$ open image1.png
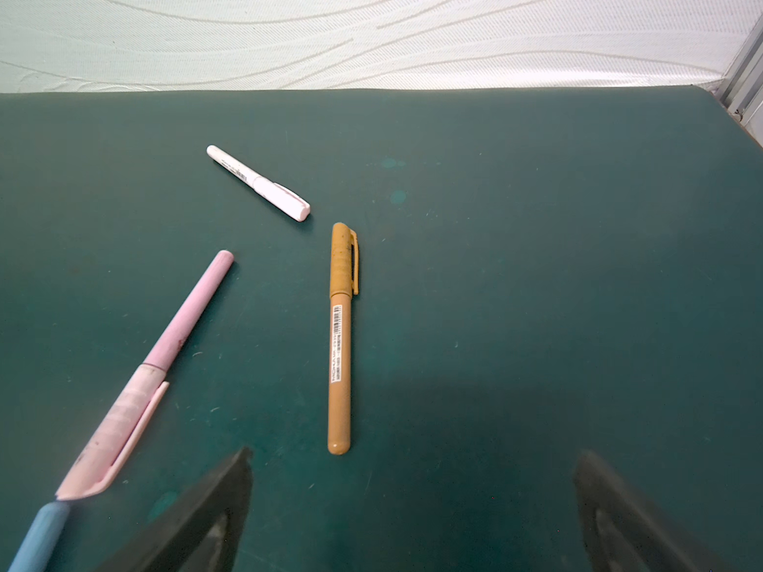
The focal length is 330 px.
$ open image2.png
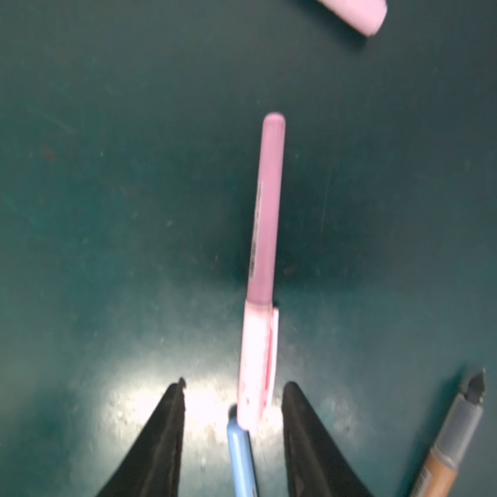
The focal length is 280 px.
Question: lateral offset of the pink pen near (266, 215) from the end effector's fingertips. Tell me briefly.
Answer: Estimate: 1.7 centimetres to the right.

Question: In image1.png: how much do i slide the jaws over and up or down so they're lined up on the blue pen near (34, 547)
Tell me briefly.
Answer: Approximately 15.2 centimetres to the left and 6.3 centimetres down.

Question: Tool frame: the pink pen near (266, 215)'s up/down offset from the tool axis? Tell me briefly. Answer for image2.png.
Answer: Around 4.0 centimetres up, I think.

